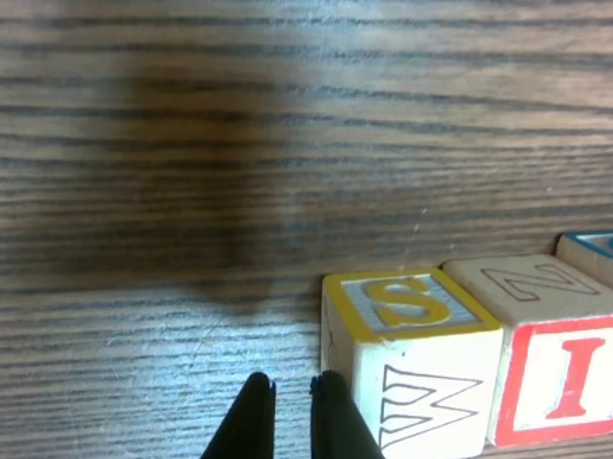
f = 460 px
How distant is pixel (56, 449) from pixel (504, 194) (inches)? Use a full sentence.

Measured point to point, pixel (504, 194) and pixel (56, 449) are 5.1 in apart.

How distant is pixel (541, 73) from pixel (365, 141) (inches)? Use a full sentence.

Measured point to point, pixel (365, 141) and pixel (541, 73) are 1.6 in apart.

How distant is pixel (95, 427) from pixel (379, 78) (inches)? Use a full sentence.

Measured point to point, pixel (379, 78) and pixel (95, 427) are 4.2 in apart.

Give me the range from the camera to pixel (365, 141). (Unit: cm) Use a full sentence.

The camera is separated from pixel (365, 141) by 9.9 cm.

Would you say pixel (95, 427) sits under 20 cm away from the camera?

yes

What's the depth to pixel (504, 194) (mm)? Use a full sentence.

From where the picture was taken, pixel (504, 194) is about 109 mm away.

